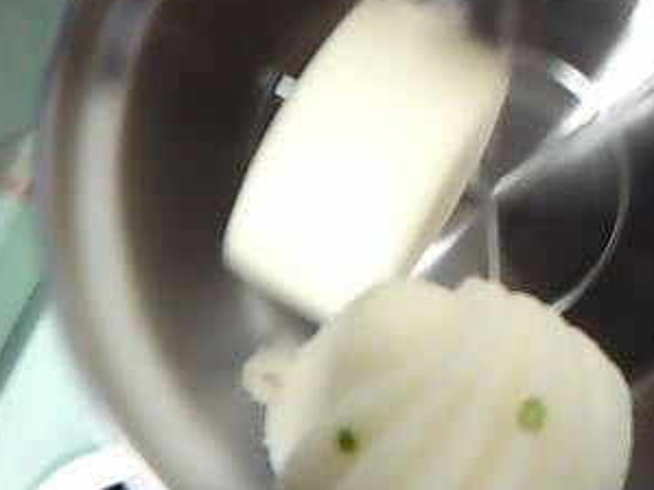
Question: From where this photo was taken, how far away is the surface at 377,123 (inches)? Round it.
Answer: 7 inches

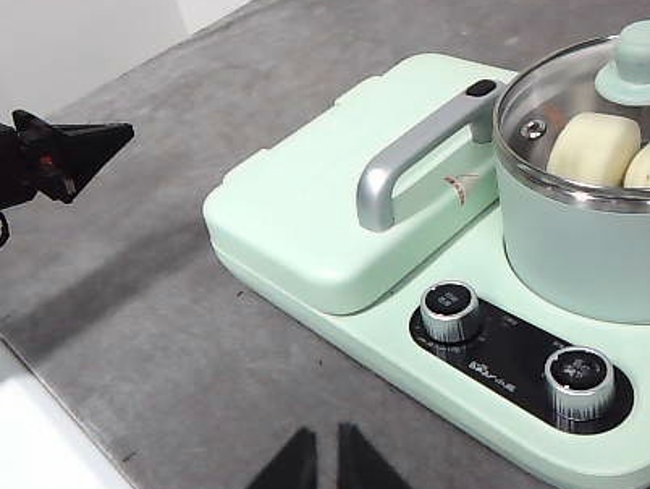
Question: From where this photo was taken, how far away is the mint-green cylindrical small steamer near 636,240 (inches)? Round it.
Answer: 14 inches

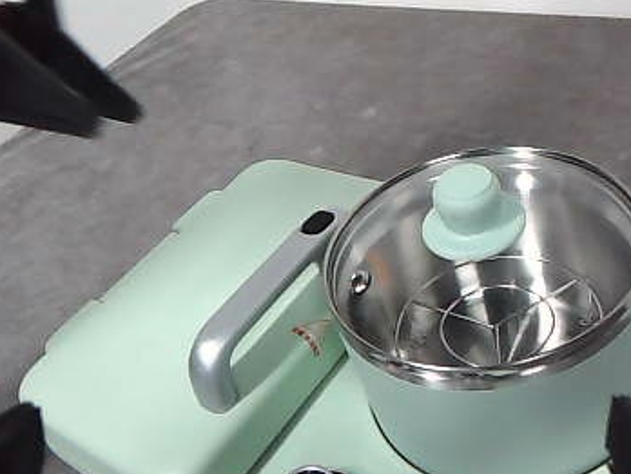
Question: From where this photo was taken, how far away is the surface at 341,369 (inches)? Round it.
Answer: 19 inches

